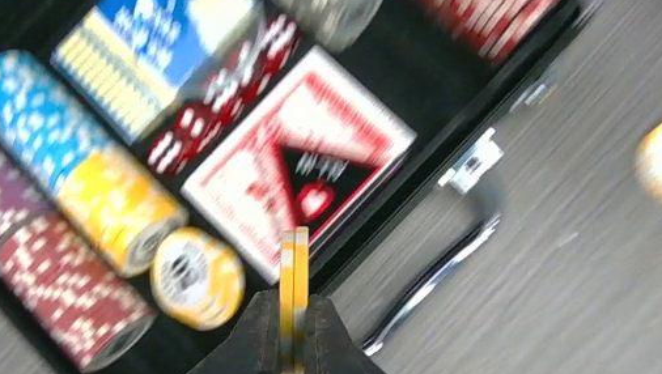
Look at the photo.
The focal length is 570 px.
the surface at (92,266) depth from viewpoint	25.2 cm
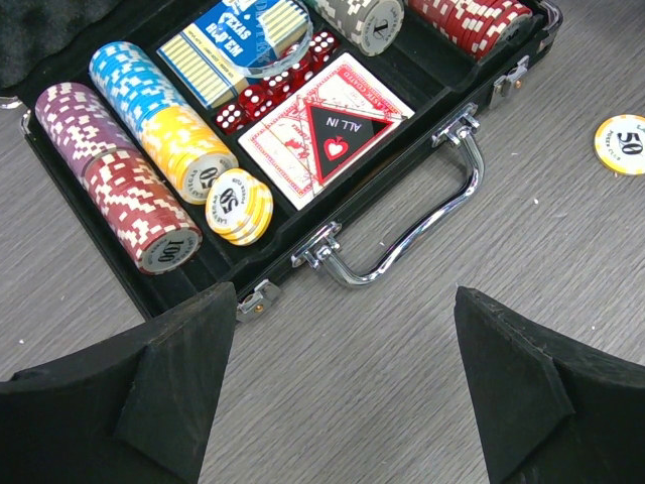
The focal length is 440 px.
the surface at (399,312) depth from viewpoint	24.8 cm
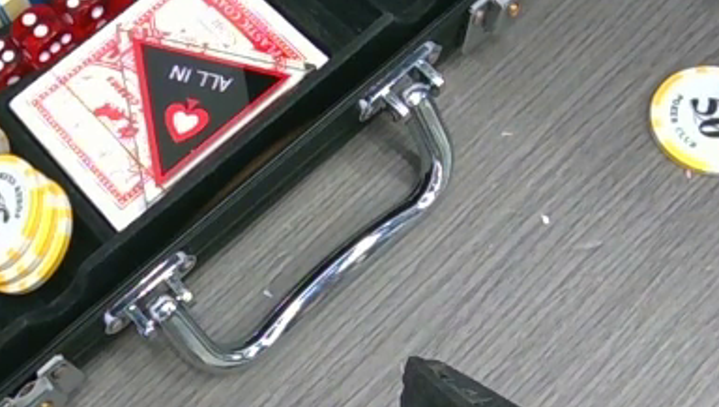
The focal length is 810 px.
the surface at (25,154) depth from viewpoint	26.0 cm
